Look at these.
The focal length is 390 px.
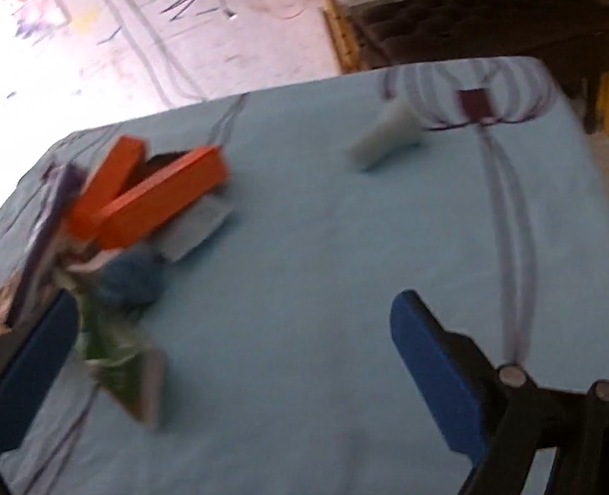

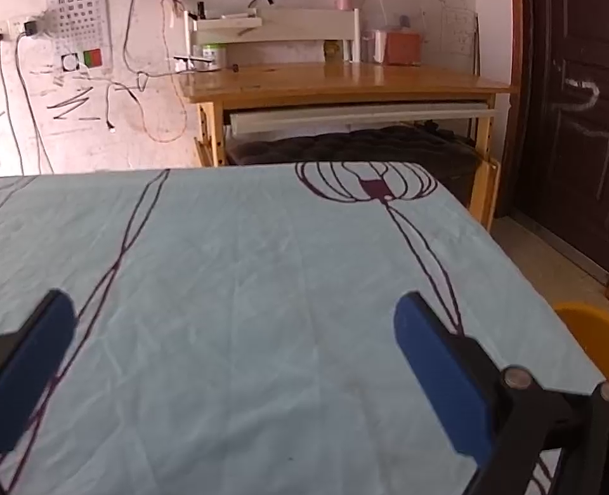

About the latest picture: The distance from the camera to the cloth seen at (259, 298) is 21.9 centimeters.
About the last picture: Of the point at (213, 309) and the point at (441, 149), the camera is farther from the point at (441, 149).
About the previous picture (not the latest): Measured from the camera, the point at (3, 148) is 177.0 centimeters away.
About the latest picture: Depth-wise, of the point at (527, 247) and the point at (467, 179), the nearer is the point at (467, 179).
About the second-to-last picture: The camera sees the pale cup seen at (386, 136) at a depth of 23.0 centimeters.
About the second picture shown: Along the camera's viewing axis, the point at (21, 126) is 124.5 centimeters out.
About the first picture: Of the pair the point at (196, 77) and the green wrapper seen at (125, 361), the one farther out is the point at (196, 77).
